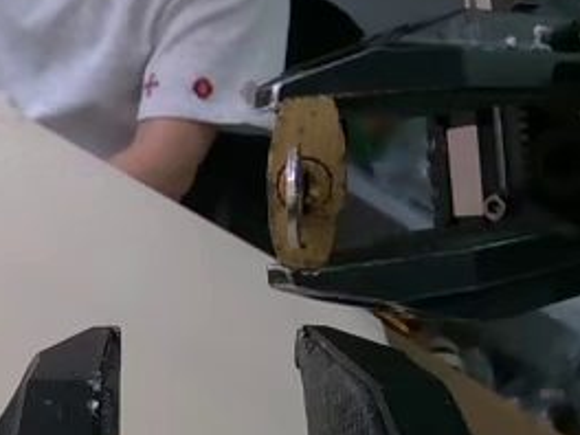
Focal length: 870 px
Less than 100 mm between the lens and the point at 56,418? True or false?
true

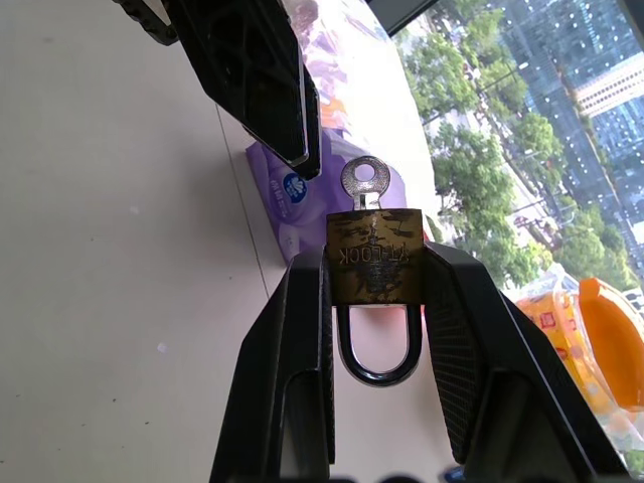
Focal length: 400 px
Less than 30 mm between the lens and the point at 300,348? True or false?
false

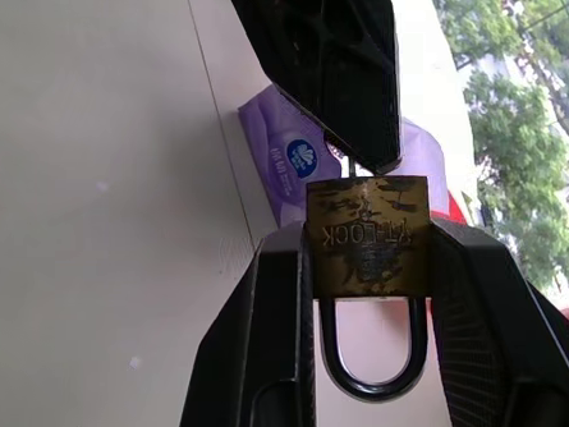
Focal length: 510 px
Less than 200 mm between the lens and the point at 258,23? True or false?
true

